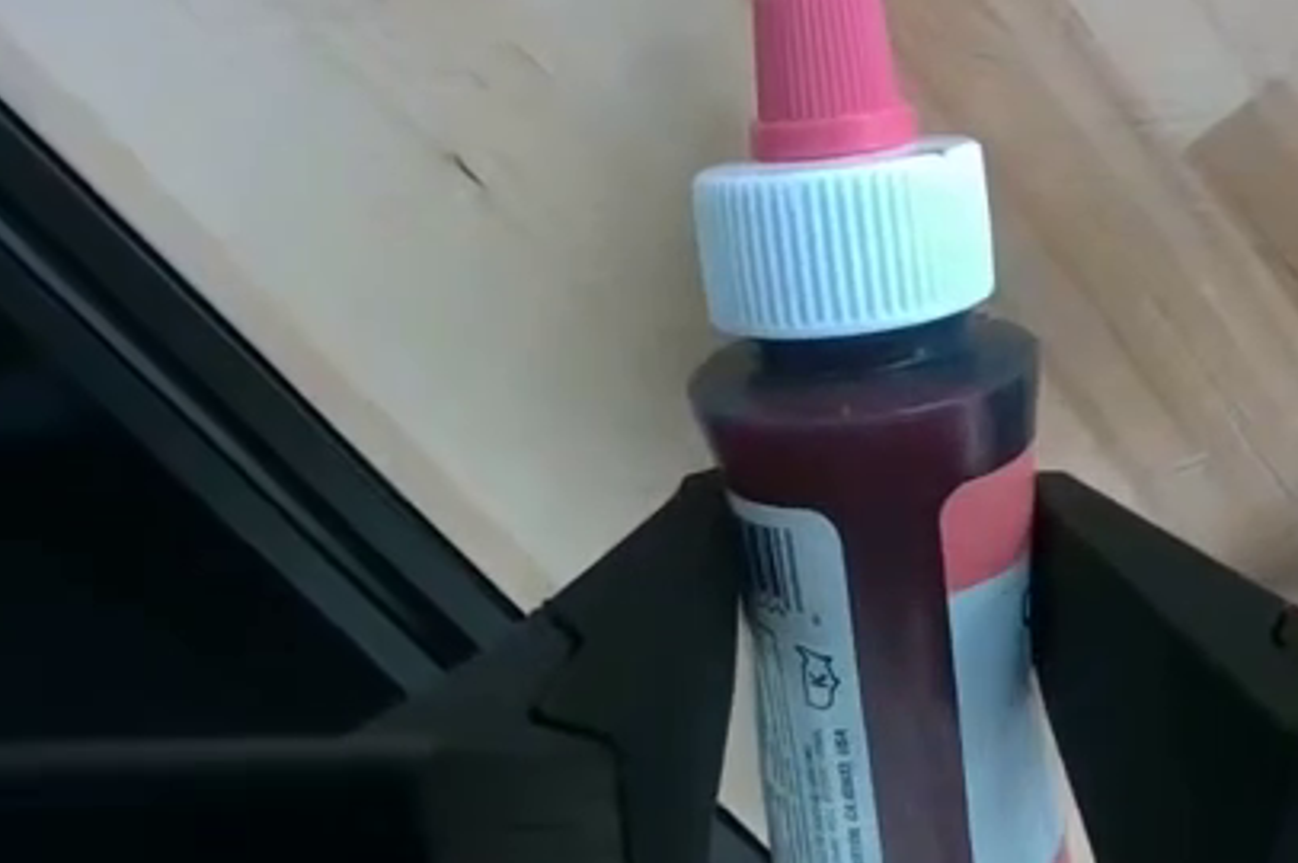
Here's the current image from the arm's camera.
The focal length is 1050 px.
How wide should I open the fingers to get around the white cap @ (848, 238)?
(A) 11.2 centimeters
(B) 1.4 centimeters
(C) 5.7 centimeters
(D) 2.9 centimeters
B
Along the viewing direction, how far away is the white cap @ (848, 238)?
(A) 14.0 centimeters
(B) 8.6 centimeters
B
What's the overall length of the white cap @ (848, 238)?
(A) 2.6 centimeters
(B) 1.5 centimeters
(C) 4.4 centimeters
A
